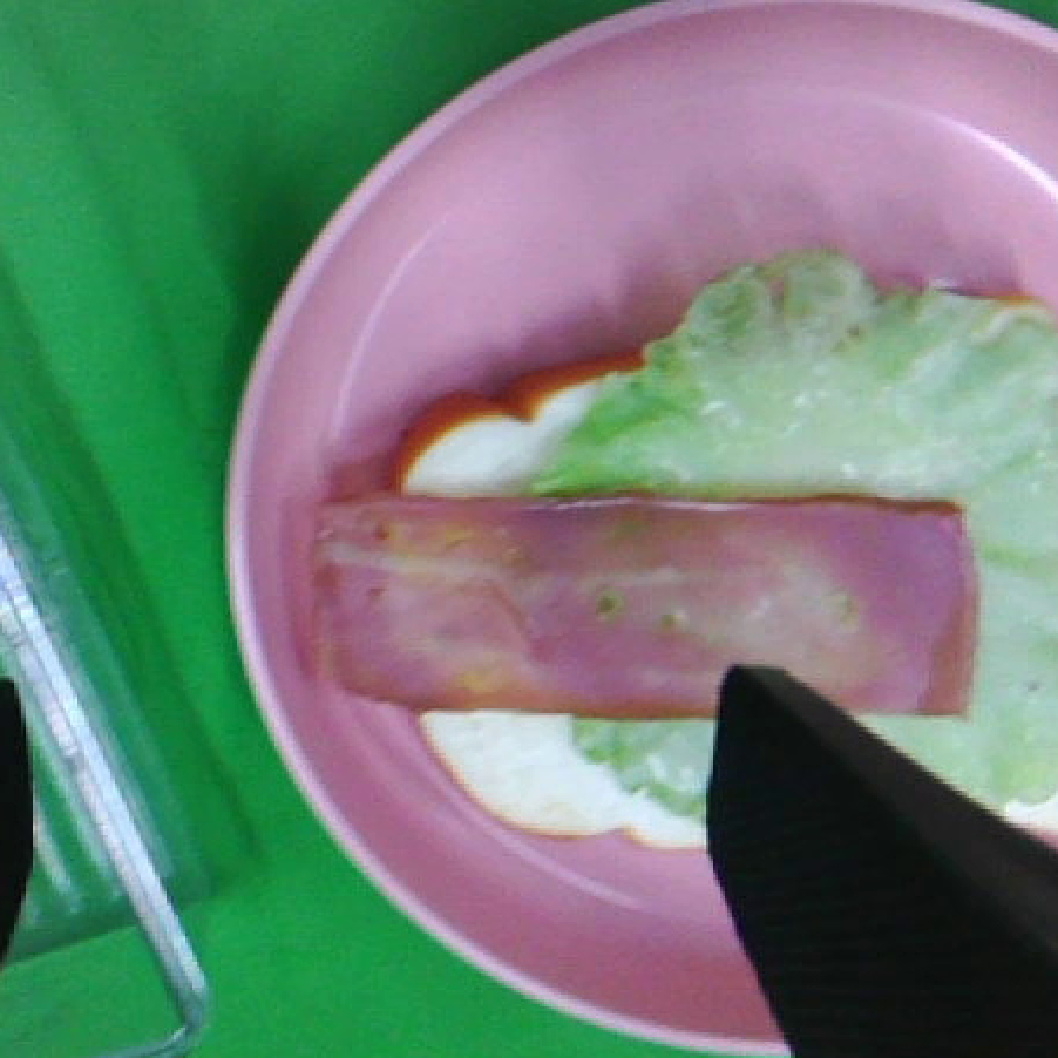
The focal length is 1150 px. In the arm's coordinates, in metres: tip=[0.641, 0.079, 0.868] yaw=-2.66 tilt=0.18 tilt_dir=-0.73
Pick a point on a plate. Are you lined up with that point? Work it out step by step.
Plate: pixel (930, 137)
Spot straight below the gripper: (392, 502)
Offset right in the image ≈ 0.099 m
Offset up in the image ≈ 0.073 m
Image right, in the arm's axes = (cos(yaw), sin(yaw)) = (cos(-2.66), sin(-2.66)) = (-0.886, -0.463)
Image up, in the arm's axes = (-sin(yaw), cos(yaw)) = (0.463, -0.886)
Move = offset right × image right + offset up × image up = 0.099 × (-0.886, -0.463) + 0.073 × (0.463, -0.886) = (-0.054, -0.111) m
New position = tip + move = (0.641, 0.079) + (-0.054, -0.111) = (0.587, -0.032) m
Distance to move = √((-0.054)² + (-0.111)²) = 0.123 m
Lined up (within 0.02 m)? 0.123 ≥ 0.02, so no
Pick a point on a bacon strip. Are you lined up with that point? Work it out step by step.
Bacon strip: pixel (561, 606)
Spot straight below the gripper: (392, 502)
Offset right in the image ≈ 0.034 m
Offset up in the image ≈ -0.017 m
Image right, in the arm's axes = (cos(yaw), sin(yaw)) = (cos(-2.66), sin(-2.66)) = (-0.886, -0.463)
Image up, in the arm's axes = (-sin(yaw), cos(yaw)) = (0.463, -0.886)
Move = offset right × image right + offset up × image up = 0.034 × (-0.886, -0.463) + (-0.017) × (0.463, -0.886) = (-0.038, -0.001) m
New position = tip + move = (0.641, 0.079) + (-0.038, -0.001) = (0.603, 0.078) m
Distance to move = √((-0.038)² + (-0.001)²) = 0.038 m
Lined up (within 0.02 m)? 0.038 ≥ 0.02, so no
